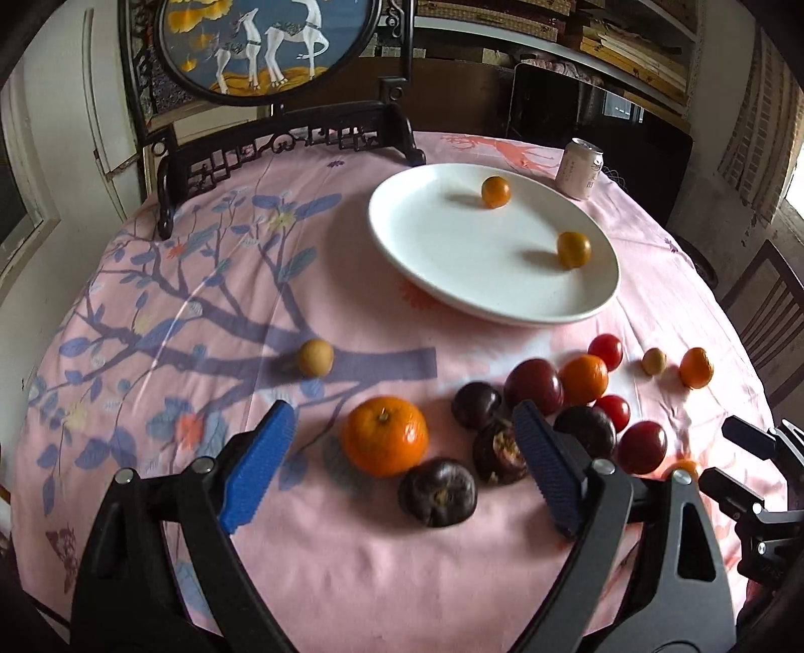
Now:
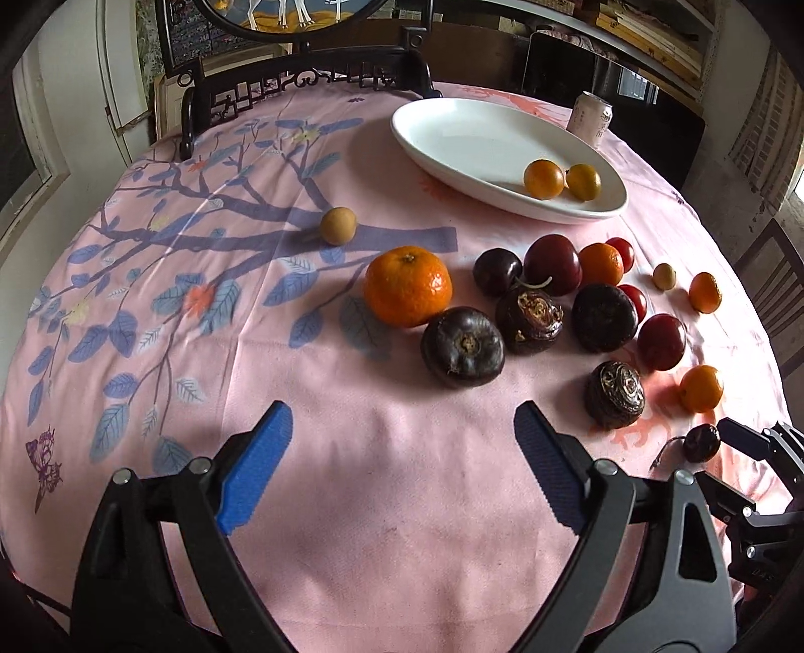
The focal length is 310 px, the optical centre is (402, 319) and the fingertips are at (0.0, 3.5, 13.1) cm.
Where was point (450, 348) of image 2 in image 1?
[424, 503]
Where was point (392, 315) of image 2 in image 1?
[370, 470]
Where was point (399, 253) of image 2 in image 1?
[374, 409]
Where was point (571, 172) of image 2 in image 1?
[559, 240]
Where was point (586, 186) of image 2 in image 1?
[574, 255]
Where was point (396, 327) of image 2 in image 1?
[375, 476]
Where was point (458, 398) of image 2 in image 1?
[434, 533]
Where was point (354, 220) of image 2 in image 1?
[330, 352]
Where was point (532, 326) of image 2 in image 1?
[506, 469]
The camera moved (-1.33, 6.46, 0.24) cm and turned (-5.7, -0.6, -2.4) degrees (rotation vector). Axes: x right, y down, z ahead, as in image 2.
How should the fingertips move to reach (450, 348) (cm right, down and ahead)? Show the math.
Match in image 1: (424, 503)
Lens distortion: too large to triangulate
Depth ≈ 14.0 cm
Right of the camera = (x − centre x) × depth / focal length = (450 − 402) × 14.0 / 310 = 2.2 cm
Down from the camera = (y − centre y) × depth / focal length = (348 − 319) × 14.0 / 310 = 1.3 cm
Offset = (right, down, depth) − fingertips = (2.2, 1.3, 14.0) − (0.0, 3.5, 13.1) = (2.2, -2.2, 0.9) cm
Between the fingers? no
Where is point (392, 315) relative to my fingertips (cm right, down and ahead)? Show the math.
Match in image 1: (370, 470)
Lens distortion: too large to triangulate
Depth ≈ 15.0 cm
Right of the camera = (x − centre x) × depth / focal length = (392 − 402) × 15.0 / 310 = -0.5 cm
Down from the camera = (y − centre y) × depth / focal length = (315 − 319) × 15.0 / 310 = -0.2 cm
Offset = (right, down, depth) − fingertips = (-0.5, -0.2, 15.0) − (0.0, 3.5, 13.1) = (-0.5, -3.7, 1.9) cm
Between the fingers? no
